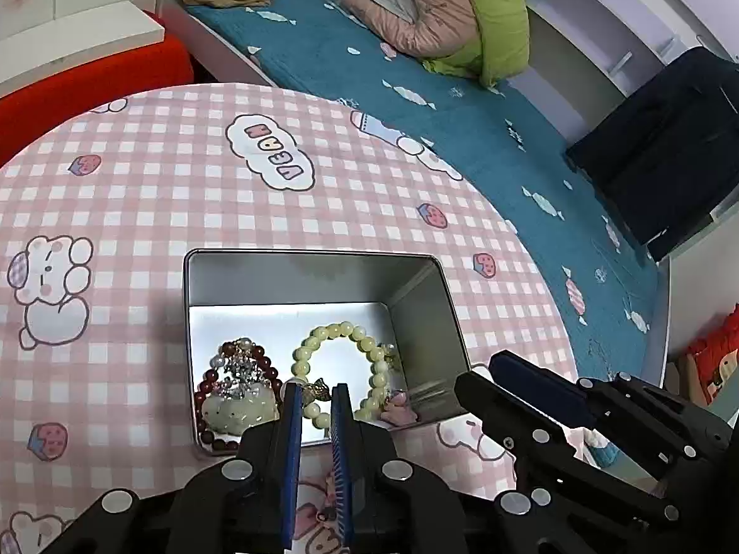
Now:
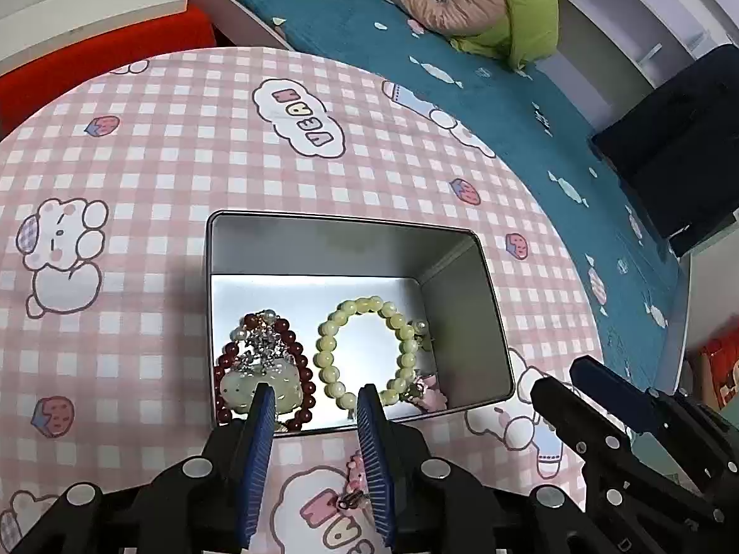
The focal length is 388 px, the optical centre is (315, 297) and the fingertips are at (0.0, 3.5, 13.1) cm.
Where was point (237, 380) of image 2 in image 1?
[217, 404]
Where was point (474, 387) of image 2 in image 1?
[443, 402]
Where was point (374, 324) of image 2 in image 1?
[345, 347]
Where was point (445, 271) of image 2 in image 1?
[411, 294]
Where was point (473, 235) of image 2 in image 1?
[434, 260]
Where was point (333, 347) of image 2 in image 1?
[307, 371]
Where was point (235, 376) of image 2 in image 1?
[215, 400]
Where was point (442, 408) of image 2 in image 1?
[412, 423]
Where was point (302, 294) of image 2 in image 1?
[276, 323]
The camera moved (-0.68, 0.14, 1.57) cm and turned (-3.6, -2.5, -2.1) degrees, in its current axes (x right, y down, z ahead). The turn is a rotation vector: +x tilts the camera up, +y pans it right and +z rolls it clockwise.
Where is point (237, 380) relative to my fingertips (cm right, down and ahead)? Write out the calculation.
Match in image 1: (217, 404)
Lens distortion: small
Without the rotation = (217, 404) rotated by (3.6, 2.5, 2.1) degrees = (233, 374)
Shift in y = 374 - 380 = -6 px, too small to triangulate
Depth by eye: about 19.1 cm
Right of the camera: about -4.0 cm
Down from the camera: about 4.2 cm
From the fingertips = (right, down, depth) - fingertips = (-4.0, 4.2, 19.1) - (0.0, 3.5, 13.1) = (-4.0, 0.7, 6.0) cm
If I closed now, would that point be between the fingertips? no
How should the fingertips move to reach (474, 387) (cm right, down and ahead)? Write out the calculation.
Match in image 1: (443, 402)
Lens distortion: too large to triangulate
Depth by eye: about 20.0 cm
Right of the camera: about 8.9 cm
Down from the camera: about 5.0 cm
From the fingertips = (right, down, depth) - fingertips = (8.9, 5.0, 20.0) - (0.0, 3.5, 13.1) = (8.9, 1.5, 6.9) cm
If I closed now, would that point be between the fingertips? no
